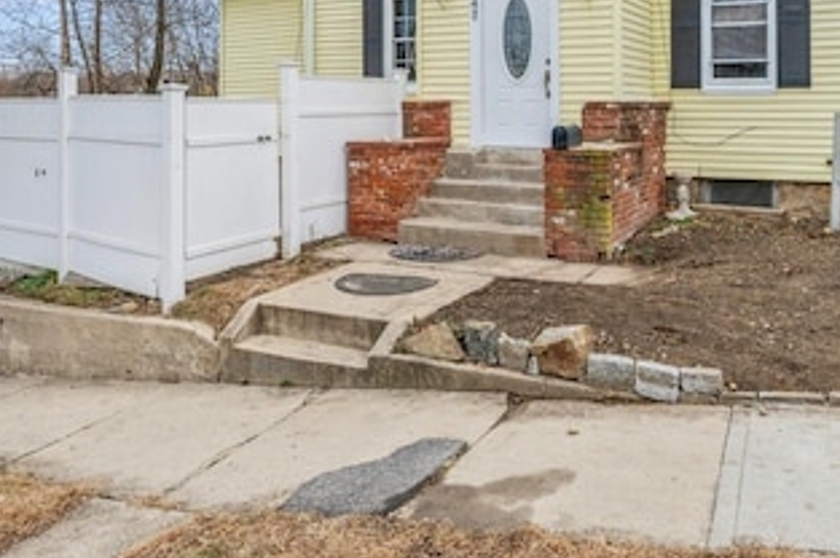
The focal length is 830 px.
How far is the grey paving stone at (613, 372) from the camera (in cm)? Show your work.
Edges: (586, 367), (634, 375)
True size ≈ 27.8 cm
Size in pixels = sqrt((634 - 586)^2 + (375 - 367)^2) = 49 px
Depth = focal length * true size / size in pixels = 830 * 27.8 / 49 = 470.9 cm
